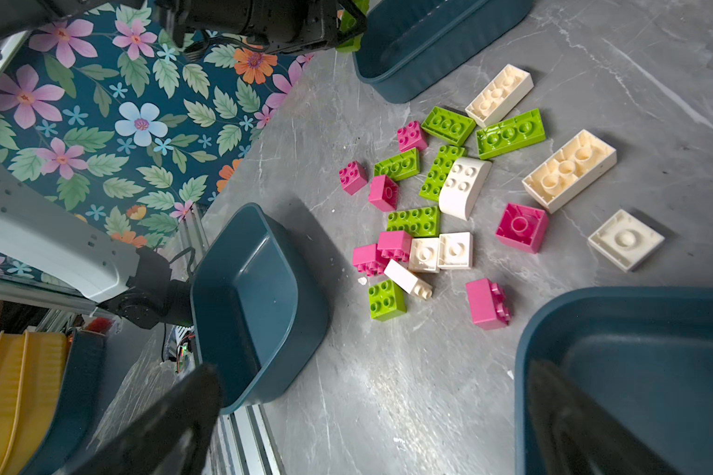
<question>which direction should the gripper slide sideways so it gets farther from the small white square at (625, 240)?
(A) left
(B) right</question>
<answer>(A)</answer>
<question>Keeping the gripper fixed, which way in the image must the pink lego at (526, 221) be moved to line up with it: left or right?
(A) right
(B) left</question>
<answer>(B)</answer>
